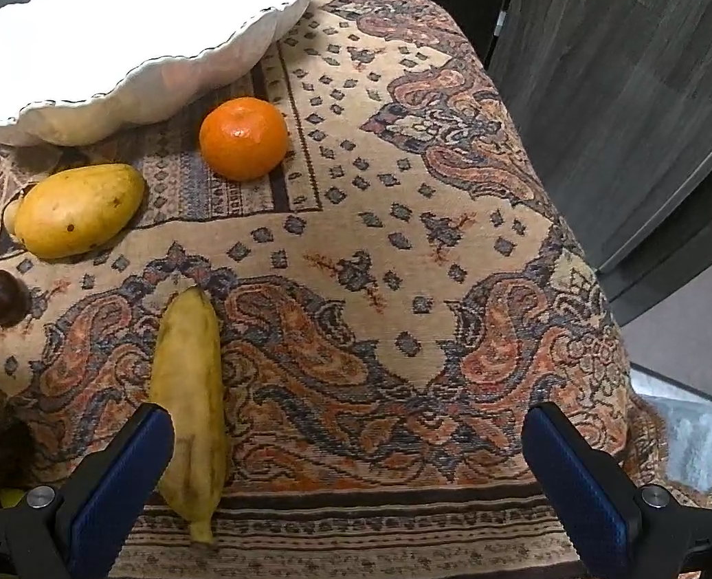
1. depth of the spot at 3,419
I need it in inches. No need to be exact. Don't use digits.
five inches
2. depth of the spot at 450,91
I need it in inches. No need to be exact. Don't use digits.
ten inches
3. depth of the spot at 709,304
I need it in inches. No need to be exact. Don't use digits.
seventeen inches
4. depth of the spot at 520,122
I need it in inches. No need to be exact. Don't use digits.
twenty inches
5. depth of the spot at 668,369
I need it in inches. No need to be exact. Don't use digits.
twenty-five inches
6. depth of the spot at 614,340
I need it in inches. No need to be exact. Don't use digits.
eight inches
